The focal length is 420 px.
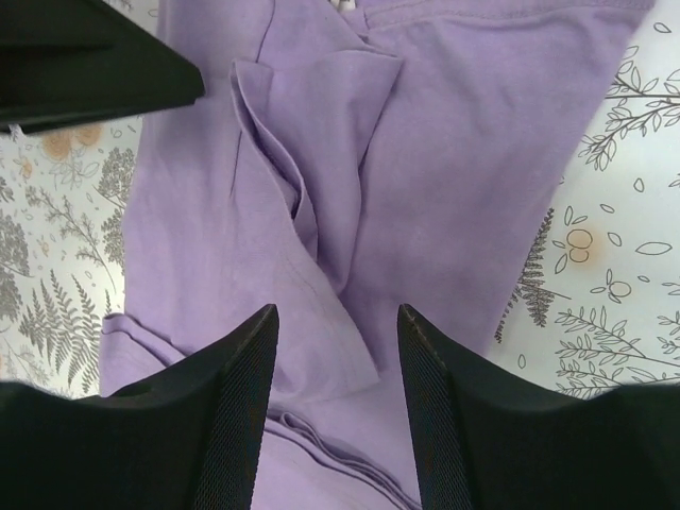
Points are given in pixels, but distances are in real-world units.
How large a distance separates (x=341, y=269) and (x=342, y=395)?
66 millimetres

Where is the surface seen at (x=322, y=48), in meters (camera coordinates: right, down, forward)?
(-0.008, -0.098, 0.193)

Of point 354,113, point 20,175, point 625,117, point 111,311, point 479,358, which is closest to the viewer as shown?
point 479,358

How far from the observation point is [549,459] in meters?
0.047

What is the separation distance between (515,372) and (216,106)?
0.202 metres

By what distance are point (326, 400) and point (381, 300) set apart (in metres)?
0.064

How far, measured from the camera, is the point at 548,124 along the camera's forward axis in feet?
0.526

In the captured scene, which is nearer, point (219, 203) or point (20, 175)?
point (219, 203)

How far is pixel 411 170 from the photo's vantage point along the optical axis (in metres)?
0.190

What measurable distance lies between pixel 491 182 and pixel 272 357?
115 mm

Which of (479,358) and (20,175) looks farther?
(20,175)

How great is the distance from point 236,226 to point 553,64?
6.74 inches

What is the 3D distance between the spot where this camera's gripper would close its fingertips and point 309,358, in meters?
0.066

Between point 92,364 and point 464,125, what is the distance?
32.8 centimetres

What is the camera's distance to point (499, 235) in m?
0.178

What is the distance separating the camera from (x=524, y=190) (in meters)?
0.171

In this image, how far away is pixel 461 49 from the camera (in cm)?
16.5

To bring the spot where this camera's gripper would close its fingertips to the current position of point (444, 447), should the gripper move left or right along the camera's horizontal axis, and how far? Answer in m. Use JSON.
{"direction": "right", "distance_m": 0.022}

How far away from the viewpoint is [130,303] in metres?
0.282

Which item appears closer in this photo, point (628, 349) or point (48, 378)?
point (628, 349)

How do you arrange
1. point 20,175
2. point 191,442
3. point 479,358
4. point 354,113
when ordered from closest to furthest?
point 191,442 → point 479,358 → point 354,113 → point 20,175

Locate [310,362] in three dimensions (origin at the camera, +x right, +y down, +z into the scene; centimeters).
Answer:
(-1.5, 5.1, 20.7)

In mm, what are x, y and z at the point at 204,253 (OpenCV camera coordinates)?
(-82, -4, 251)

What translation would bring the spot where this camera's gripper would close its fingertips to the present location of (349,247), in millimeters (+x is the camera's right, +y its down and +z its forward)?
(5, -25, 51)

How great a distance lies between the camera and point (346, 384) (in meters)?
0.206

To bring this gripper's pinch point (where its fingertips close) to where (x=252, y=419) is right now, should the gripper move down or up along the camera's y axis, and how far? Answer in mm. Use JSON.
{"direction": "down", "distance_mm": 22}

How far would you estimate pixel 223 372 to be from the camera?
0.281 feet
